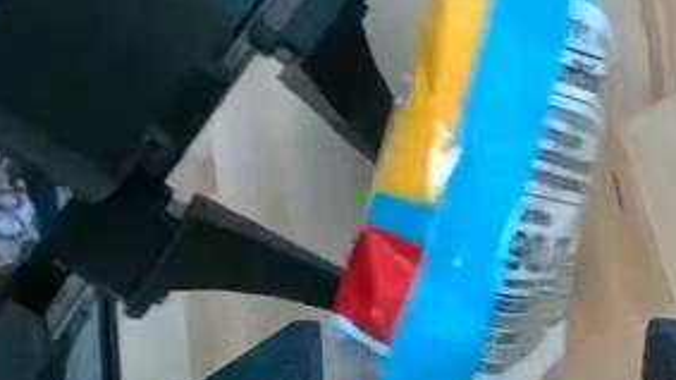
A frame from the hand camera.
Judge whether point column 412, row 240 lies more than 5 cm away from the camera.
Yes.
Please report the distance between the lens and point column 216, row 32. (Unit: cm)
14.5
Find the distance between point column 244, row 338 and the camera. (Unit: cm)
30.4
